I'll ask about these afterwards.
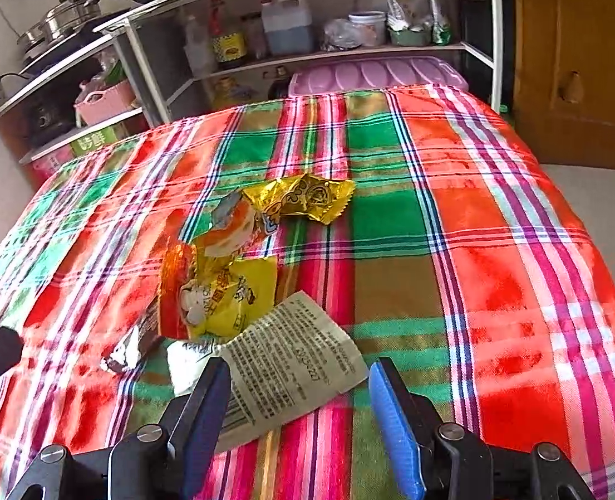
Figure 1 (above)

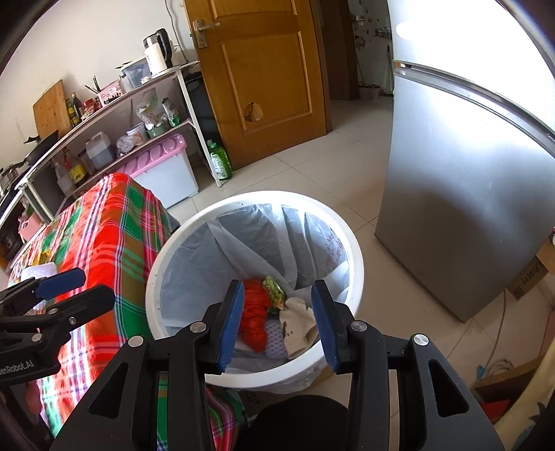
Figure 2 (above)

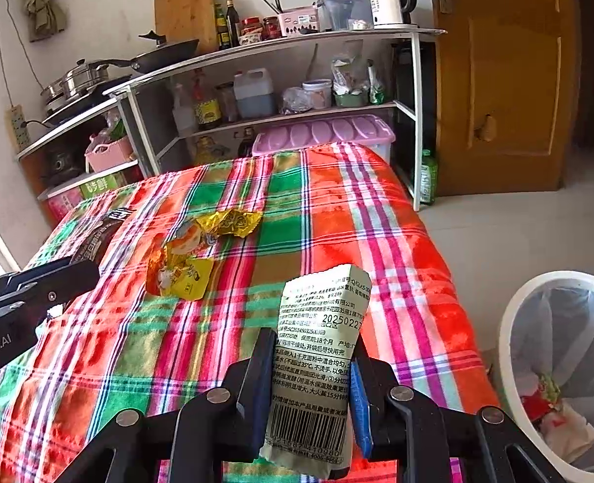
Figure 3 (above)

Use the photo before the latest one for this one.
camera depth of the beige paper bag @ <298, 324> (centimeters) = 30.1
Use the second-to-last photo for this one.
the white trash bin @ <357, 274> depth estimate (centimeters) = 18.1
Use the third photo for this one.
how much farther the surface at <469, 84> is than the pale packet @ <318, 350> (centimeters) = 82.7
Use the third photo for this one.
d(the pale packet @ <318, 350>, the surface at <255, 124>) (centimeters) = 132.9
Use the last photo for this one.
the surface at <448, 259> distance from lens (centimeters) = 94.0
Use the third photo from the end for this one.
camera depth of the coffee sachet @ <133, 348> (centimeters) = 15.6
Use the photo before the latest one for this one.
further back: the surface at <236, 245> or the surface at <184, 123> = surface at <184, 123>
